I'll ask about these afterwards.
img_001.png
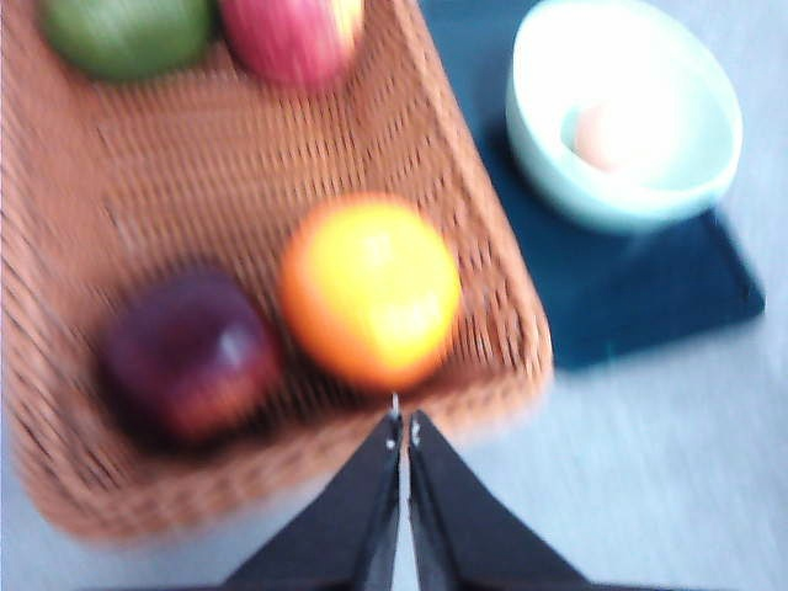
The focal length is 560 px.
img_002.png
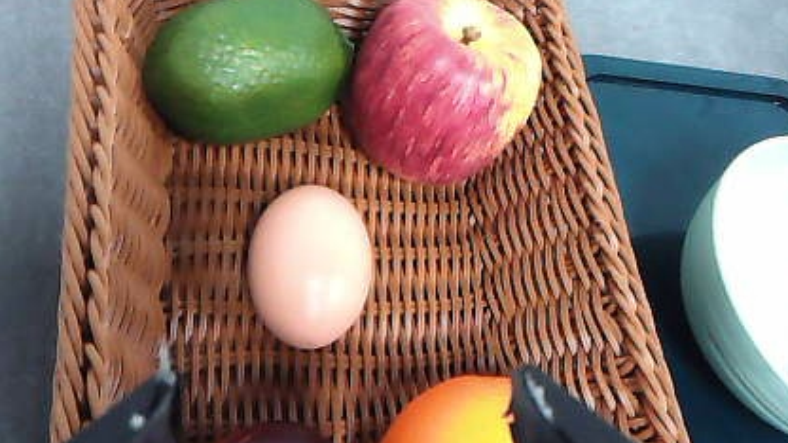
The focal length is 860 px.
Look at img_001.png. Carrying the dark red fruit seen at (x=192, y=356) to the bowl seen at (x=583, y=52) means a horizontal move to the right in the frame.
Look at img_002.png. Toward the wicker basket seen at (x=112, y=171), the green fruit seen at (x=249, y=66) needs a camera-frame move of 0.038 m to the left, 0.038 m down and 0.036 m back.
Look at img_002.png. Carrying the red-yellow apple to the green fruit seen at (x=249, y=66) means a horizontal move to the left in the frame.
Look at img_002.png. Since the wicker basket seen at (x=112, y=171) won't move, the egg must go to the left in the image to meet it.
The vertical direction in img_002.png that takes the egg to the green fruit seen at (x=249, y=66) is up.
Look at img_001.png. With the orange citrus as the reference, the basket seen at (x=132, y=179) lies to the left in the picture.
